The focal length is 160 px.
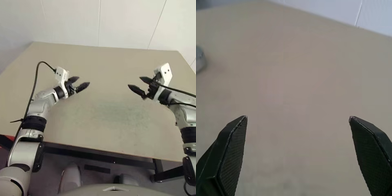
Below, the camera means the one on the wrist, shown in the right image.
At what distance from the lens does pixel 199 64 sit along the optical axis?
32.9 cm

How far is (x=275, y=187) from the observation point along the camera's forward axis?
0.580ft

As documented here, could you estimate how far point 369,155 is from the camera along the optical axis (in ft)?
0.270

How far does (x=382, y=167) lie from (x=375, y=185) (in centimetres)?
1.1

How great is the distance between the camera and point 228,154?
0.228 feet

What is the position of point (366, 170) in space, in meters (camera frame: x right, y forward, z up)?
(0.036, 0.083, -0.036)

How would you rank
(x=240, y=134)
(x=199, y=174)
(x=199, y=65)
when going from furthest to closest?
1. (x=199, y=65)
2. (x=240, y=134)
3. (x=199, y=174)

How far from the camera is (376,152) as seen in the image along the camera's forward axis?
7.7 centimetres

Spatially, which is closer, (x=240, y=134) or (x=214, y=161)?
(x=214, y=161)

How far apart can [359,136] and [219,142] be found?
2.92 inches

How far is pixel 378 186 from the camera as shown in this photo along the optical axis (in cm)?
7.4

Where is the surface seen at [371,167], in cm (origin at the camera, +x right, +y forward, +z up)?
(3.7, 7.9, -3.3)

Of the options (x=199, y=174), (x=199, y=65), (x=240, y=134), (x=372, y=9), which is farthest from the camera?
(x=372, y=9)

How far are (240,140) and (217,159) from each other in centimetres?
2.4

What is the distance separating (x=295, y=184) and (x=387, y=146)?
13.3cm

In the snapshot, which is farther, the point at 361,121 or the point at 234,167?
the point at 361,121

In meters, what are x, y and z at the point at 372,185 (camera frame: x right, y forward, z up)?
(0.037, 0.078, -0.041)

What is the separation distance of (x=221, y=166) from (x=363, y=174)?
0.231ft

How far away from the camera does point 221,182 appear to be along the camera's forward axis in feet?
0.204

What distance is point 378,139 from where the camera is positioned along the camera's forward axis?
7.9cm

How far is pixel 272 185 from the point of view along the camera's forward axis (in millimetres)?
178

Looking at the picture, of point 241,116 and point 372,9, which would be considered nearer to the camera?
point 241,116
